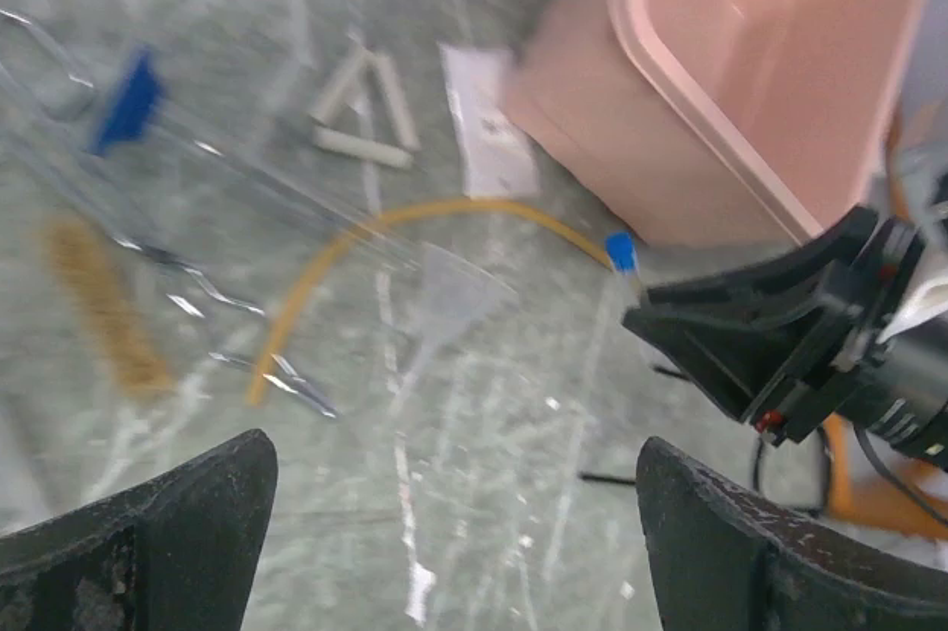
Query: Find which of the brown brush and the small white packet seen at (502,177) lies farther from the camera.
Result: The small white packet
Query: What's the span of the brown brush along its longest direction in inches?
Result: 3.7 inches
